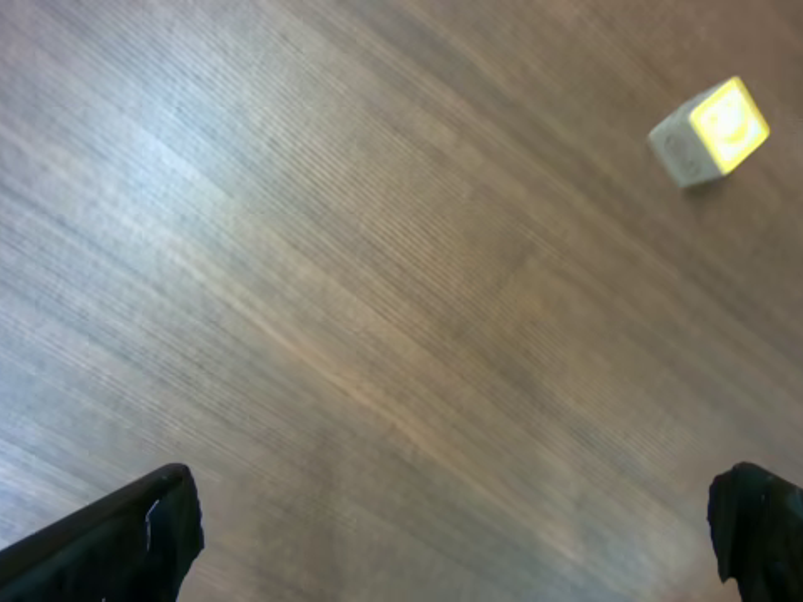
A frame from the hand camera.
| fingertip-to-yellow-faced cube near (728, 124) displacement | right 0.109 m, up 0.040 m, forward 0.162 m |
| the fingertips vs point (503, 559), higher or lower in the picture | higher |
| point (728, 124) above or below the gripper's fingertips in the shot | above |
